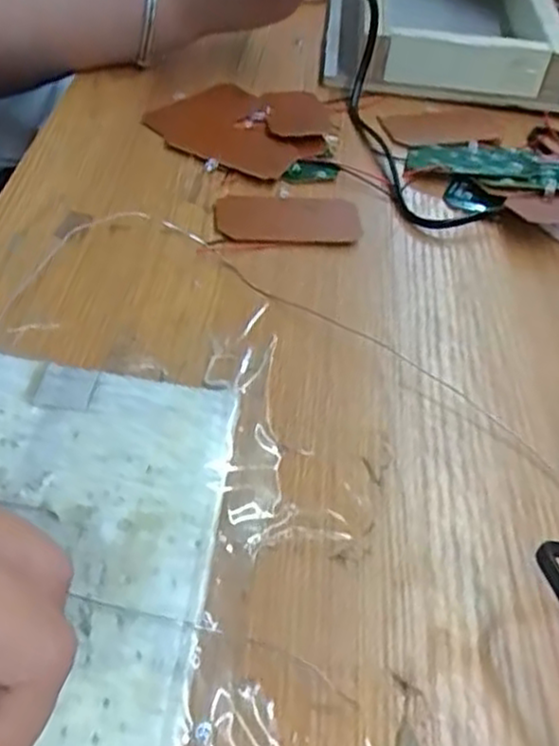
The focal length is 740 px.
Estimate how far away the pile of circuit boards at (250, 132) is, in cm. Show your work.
Edges: (145, 113), (331, 135)
Actual size ≈ 11.3 cm
Size in the image = √((331 − 145)² + (135 − 113)²) = 187 px
Distance from the camera = focal length × actual size / size in the image = 740 × 11.3 / 187 = 44.7 cm
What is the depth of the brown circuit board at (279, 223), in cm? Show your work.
Edges: (214, 218), (361, 223)
Actual size ≈ 7.7 cm
Size in the image = √((361 − 214)² + (223 − 218)²) = 147 px
Distance from the camera = focal length × actual size / size in the image = 740 × 7.7 / 147 = 38.8 cm
